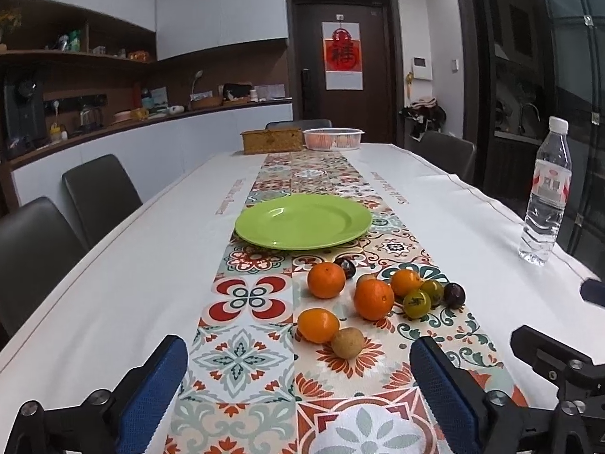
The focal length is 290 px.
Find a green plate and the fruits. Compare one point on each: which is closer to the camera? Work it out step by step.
Green plate: at (304, 221), depth: about 48.7 cm
Fruits: at (372, 297), depth: about 26.2 cm
Comparison: 26.2 < 48.7
Answer: fruits
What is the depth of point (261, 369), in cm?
23.4
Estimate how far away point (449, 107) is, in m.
1.854
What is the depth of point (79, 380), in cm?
21.0
